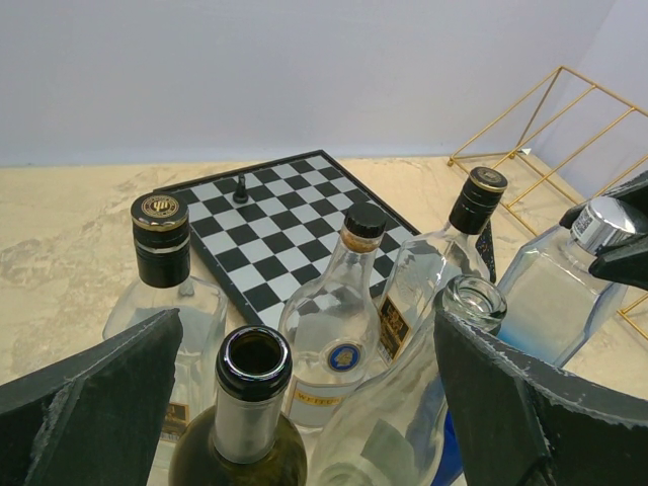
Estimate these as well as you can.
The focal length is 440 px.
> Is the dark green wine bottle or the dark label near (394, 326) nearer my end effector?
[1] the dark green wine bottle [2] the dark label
[1] the dark green wine bottle
